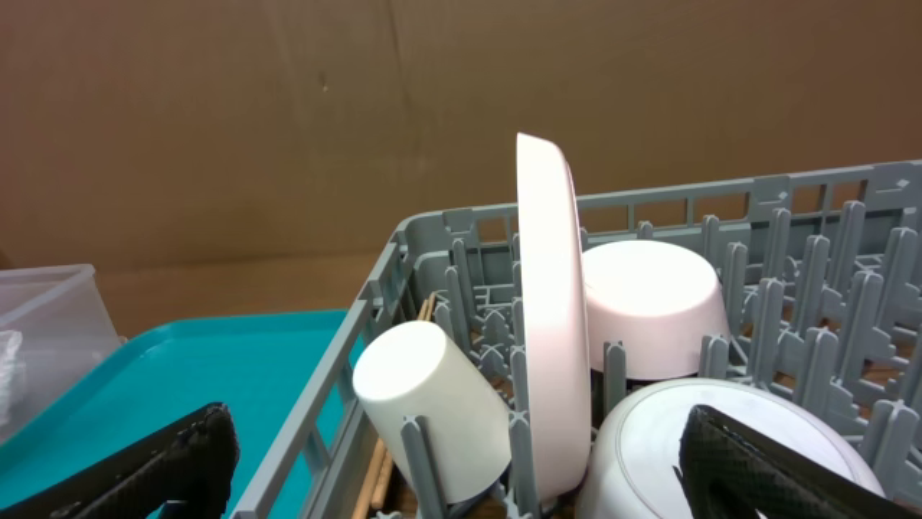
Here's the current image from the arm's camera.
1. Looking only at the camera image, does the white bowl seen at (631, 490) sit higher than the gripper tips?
No.
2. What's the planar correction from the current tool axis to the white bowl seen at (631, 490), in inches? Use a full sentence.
To center the white bowl seen at (631, 490) on the tool axis, the gripper moves 2.5 inches to the right and 3.0 inches down.
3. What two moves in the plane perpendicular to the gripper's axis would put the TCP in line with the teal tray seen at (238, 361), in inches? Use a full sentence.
Aligning the claw with the teal tray seen at (238, 361) in the gripper's frame takes 8.6 inches to the left and 8.4 inches down.
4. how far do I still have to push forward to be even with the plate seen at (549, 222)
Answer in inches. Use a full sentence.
Depth-wise, along the approach, the plate seen at (549, 222) lies in front of the fingers by 3.6 inches.
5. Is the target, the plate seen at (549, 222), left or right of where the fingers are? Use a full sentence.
To reach the plate seen at (549, 222), the hand has to go right.
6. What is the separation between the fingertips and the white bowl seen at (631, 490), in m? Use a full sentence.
The gap between the jaw tips and the white bowl seen at (631, 490) is about 0.111 meters.
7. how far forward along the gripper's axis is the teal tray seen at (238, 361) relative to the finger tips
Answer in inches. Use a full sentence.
Measured along the approach axis, the fingertips are short of the teal tray seen at (238, 361) by 12.0 inches.
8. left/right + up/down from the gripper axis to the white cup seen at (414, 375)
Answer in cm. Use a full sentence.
The alignment correction needed for the white cup seen at (414, 375) in gripper coordinates is 2.2 centimeters to the left and 8.1 centimeters down.
